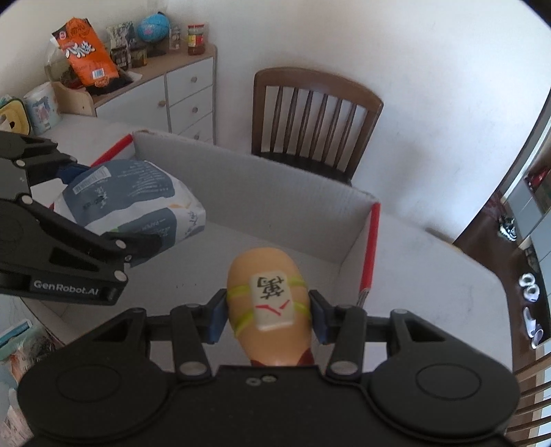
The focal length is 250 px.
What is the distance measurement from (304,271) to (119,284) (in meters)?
0.213

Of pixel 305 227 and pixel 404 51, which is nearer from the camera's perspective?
pixel 305 227

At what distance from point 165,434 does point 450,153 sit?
1.089 meters

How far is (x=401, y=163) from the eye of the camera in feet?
2.983

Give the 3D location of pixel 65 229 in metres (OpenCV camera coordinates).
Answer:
(-0.102, -0.003, 0.099)

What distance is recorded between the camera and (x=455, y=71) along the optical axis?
55.3cm

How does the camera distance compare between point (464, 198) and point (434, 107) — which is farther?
point (464, 198)

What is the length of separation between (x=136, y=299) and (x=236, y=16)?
3.350ft

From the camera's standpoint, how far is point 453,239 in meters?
1.023

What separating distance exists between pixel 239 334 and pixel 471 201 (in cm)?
117.1

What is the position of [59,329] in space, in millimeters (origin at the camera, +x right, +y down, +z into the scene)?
(-237, 106, 201)

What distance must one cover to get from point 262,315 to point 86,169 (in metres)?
0.178

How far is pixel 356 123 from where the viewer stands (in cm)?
84.0

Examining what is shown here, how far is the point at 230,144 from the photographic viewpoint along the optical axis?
1193 mm

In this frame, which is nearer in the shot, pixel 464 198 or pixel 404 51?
pixel 404 51

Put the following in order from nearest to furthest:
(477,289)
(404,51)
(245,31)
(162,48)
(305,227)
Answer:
(305,227)
(477,289)
(404,51)
(245,31)
(162,48)

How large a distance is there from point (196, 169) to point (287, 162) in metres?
0.757

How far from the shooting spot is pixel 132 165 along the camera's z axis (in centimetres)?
18.3

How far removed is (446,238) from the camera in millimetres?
1043

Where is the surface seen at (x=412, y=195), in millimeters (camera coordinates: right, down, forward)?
(620, -171, 984)

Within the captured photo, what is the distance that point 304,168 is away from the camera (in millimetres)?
963

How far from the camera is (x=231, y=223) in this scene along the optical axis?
0.306 m

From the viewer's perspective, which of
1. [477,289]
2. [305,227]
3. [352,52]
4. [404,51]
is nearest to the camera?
[305,227]
